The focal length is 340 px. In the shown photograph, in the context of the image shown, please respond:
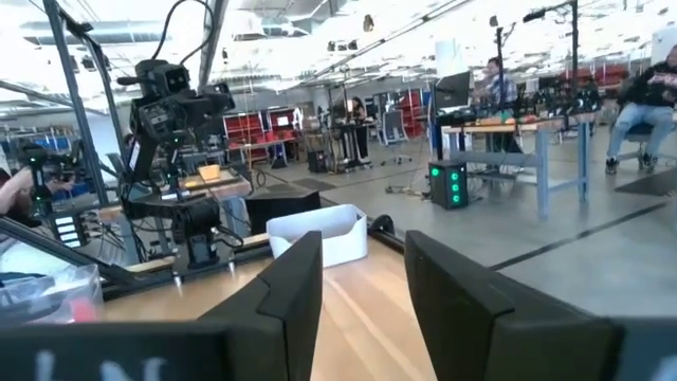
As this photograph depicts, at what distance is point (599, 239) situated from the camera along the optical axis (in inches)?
97.46

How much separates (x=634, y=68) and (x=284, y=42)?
463.2 cm

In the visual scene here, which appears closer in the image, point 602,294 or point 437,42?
point 602,294

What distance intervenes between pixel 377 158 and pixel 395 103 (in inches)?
42.31

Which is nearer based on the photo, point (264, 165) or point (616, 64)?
point (616, 64)

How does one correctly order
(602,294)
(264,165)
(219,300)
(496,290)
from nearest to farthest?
(496,290), (219,300), (602,294), (264,165)

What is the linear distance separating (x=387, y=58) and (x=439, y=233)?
3.46m

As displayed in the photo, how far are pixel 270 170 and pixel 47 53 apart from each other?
10.774 ft

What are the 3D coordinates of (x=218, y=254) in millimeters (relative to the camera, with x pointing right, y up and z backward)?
(-264, -146, -752)

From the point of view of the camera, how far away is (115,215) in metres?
1.74

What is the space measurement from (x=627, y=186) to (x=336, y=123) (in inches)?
152.89

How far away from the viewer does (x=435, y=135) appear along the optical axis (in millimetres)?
4147

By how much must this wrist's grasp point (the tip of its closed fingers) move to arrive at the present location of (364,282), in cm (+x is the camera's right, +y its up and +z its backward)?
(3.4, -14.1, -47.3)

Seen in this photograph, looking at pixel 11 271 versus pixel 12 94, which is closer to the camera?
pixel 11 271

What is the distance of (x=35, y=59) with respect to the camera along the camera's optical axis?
4.28m

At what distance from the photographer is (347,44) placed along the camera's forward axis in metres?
5.37

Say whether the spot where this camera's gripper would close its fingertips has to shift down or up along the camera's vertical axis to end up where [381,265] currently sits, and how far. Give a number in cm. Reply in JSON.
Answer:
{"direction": "down", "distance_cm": 12.5}

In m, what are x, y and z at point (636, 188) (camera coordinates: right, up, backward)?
(3.046, -0.010, -3.457)

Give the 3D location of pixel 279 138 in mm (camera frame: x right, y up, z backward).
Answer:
(-954, 811, -5576)

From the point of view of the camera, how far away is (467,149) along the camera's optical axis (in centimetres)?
404.9

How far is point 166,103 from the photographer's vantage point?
597 mm

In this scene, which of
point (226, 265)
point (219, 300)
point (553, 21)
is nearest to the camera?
point (219, 300)

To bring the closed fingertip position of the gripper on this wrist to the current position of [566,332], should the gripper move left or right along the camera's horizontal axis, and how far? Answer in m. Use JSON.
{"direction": "right", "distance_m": 0.019}

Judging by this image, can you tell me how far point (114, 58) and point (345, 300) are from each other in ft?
17.63

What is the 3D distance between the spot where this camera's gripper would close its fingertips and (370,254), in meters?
0.60

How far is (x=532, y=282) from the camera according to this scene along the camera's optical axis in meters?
2.06

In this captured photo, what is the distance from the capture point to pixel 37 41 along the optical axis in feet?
13.80
